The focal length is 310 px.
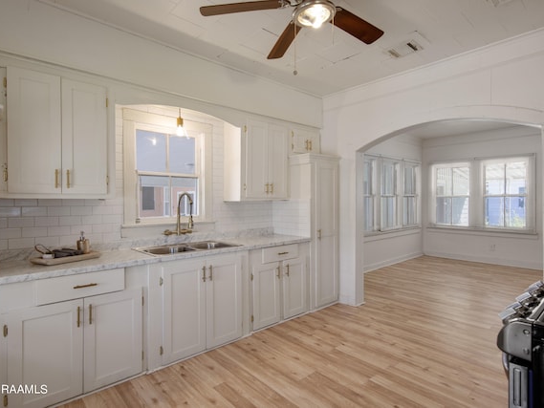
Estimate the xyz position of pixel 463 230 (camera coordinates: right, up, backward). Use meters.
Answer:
(4.53, -0.63, -7.32)

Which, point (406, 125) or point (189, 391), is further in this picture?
point (406, 125)

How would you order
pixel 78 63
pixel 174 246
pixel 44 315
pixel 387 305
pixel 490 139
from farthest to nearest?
pixel 490 139
pixel 387 305
pixel 174 246
pixel 78 63
pixel 44 315

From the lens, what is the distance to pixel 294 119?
4.27m

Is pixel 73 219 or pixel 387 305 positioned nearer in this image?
pixel 73 219

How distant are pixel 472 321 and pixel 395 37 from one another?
3.35 metres

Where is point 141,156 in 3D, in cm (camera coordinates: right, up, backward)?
(-141, 52, -332)

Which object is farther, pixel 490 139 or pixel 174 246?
pixel 490 139

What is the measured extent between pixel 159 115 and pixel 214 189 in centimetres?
108

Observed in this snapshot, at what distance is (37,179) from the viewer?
232 cm

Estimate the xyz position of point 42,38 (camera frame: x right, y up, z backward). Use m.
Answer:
(-1.77, 1.28, -2.35)

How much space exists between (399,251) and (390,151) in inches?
91.3

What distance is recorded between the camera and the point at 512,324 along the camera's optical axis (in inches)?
51.9

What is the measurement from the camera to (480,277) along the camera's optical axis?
575 centimetres

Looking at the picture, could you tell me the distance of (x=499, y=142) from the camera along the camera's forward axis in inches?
268

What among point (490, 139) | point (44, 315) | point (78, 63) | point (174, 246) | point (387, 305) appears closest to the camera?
point (44, 315)

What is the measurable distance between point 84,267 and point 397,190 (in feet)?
21.4

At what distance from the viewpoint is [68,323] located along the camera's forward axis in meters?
2.19

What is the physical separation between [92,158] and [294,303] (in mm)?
2744

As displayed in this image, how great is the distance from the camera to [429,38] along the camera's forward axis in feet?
9.84

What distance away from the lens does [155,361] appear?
263 cm

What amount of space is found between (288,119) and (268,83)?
54cm

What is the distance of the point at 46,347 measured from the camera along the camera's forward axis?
6.92 feet
